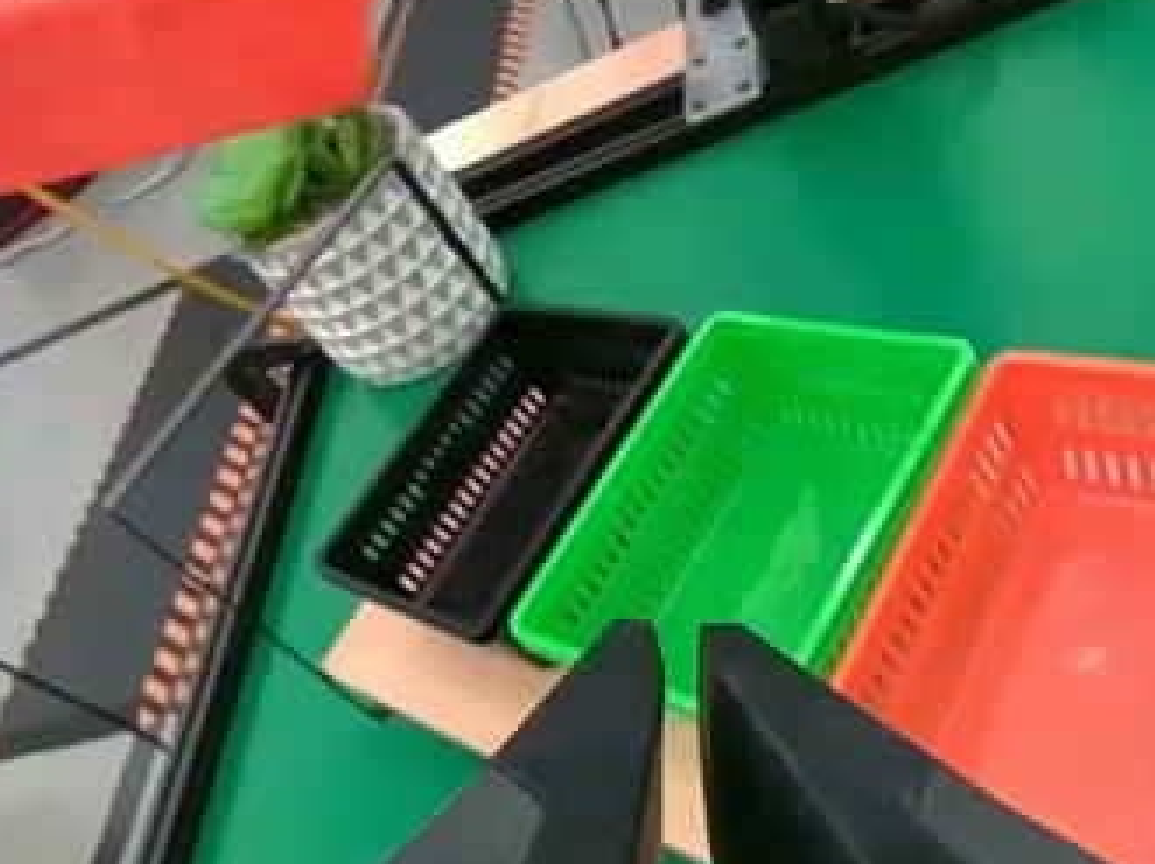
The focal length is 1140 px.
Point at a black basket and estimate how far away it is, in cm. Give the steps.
Location: (439, 547)
Endpoints: (400, 607), (590, 313)
Size in the image = sqrt((590 - 400)**2 + (607 - 313)**2) = 350 px
Actual size ~ 16.0 cm
Depth = focal length * actual size / size in the image = 1140 * 16.0 / 350 = 52.1 cm
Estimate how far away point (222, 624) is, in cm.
66.9
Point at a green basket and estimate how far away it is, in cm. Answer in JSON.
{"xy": [740, 515], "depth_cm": 46.2}
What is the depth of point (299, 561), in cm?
69.3
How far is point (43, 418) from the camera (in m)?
3.21
